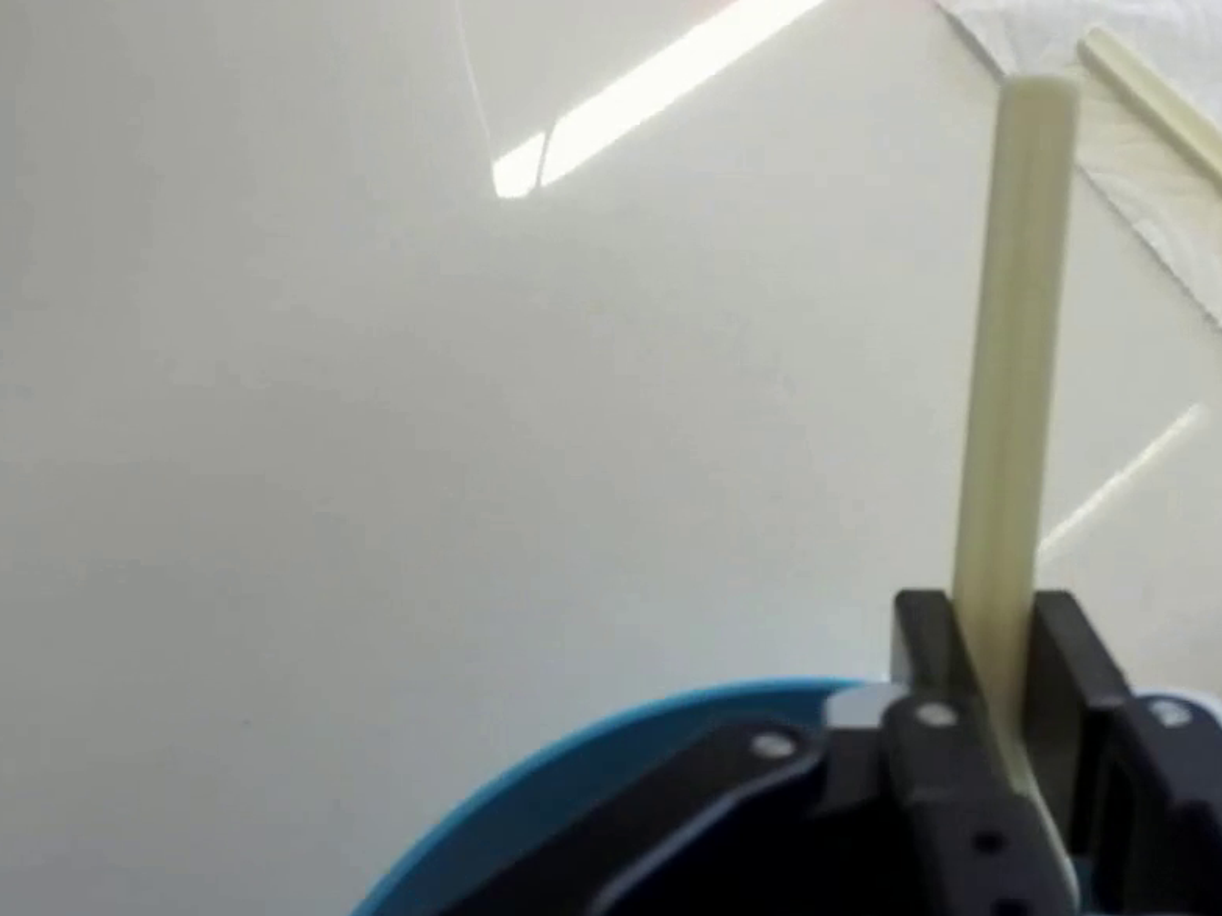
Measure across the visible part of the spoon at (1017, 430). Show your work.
Actual span ~ 1.1 cm
Endpoints: (966, 427), (1048, 433)
Span in the image = sqrt((1048 - 966)**2 + (433 - 427)**2) = 82 px
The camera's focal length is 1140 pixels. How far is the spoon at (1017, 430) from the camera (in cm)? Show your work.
Distance = focal length * actual span / span in the image = 1140 * 1.1 / 82 = 15.3 cm
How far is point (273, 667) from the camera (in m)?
0.25
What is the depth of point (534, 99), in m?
0.29
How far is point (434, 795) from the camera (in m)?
0.24
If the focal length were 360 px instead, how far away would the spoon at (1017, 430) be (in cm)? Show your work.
Distance = focal length * actual span / span in the image = 360 * 1.1 / 82 = 4.8 cm
